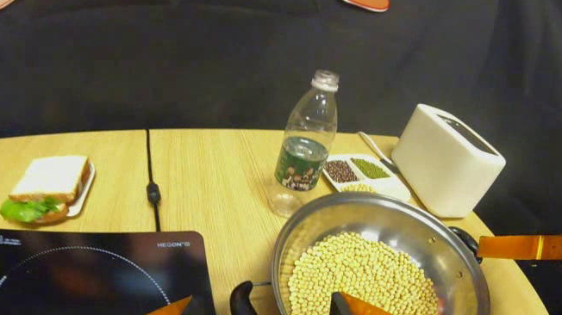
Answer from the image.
Which side edge of the frame is the sandwich closest to: left or right?
Left

Turn this picture through a half turn: is the sandwich then on the right or left of it?
Right

If the photo were a map with north at the top, would the sandwich be north of the bottle at <311, 124>?
No

